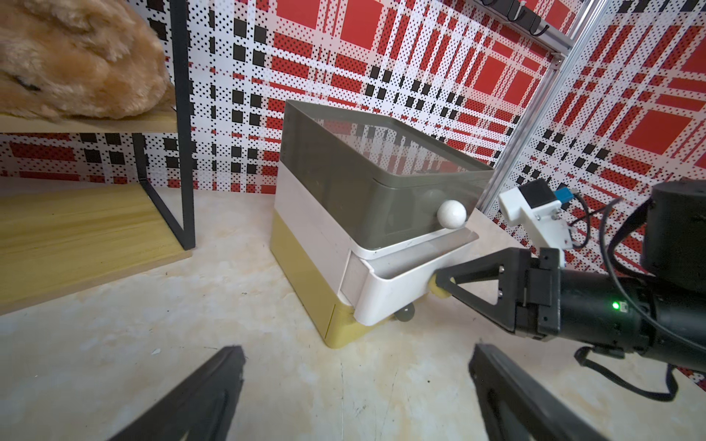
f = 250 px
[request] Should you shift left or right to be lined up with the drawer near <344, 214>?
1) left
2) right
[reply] 1
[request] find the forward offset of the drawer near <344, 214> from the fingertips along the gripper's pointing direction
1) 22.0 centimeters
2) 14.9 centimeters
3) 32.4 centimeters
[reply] 2
